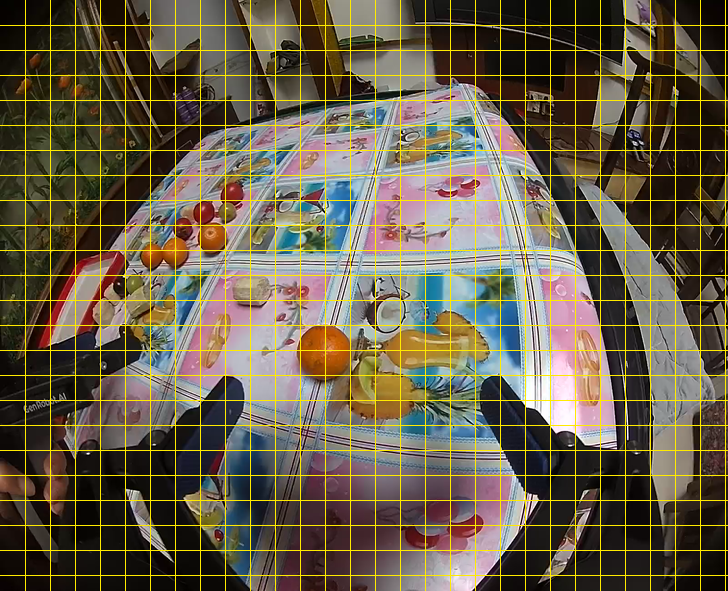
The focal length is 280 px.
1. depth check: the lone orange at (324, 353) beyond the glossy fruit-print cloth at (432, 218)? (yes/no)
No
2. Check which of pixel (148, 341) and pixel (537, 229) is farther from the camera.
pixel (148, 341)
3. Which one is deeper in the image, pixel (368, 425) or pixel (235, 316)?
pixel (235, 316)
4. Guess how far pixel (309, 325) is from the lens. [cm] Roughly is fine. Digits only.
21
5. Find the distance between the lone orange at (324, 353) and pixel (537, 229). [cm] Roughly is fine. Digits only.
19
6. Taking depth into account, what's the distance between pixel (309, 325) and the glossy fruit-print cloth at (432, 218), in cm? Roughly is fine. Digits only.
14
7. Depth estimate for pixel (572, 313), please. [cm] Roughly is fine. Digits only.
15
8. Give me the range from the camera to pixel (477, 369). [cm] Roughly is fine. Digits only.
16
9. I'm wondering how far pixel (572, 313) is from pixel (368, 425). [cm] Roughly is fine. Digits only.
16
